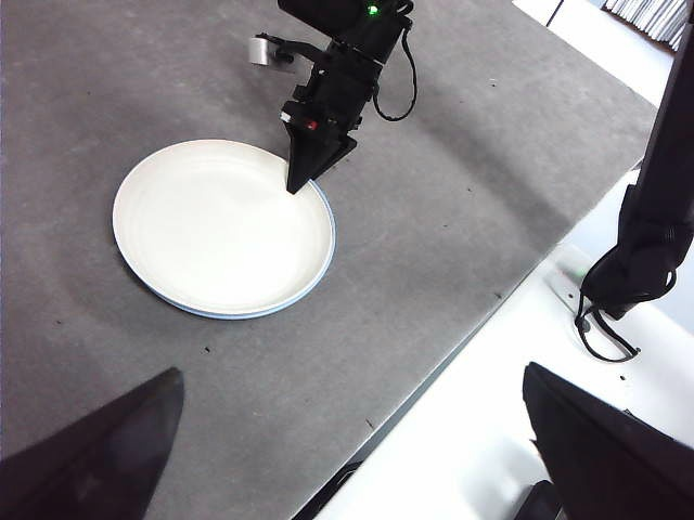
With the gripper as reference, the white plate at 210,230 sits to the left.
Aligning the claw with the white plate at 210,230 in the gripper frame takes 5.8 inches to the left and 3.0 inches down.
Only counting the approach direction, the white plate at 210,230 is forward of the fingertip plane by 14.7 inches.
